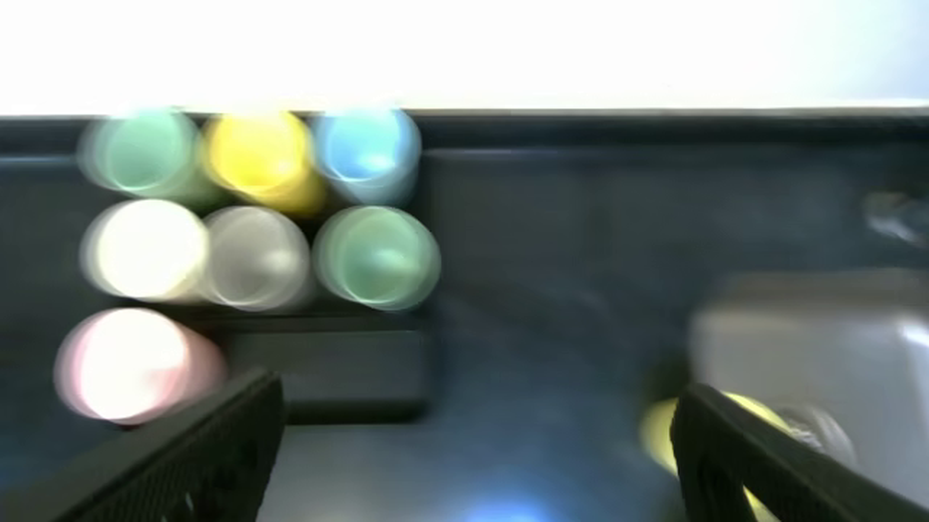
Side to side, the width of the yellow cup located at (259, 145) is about 7.7 cm.
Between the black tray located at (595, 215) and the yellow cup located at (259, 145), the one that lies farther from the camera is the black tray.
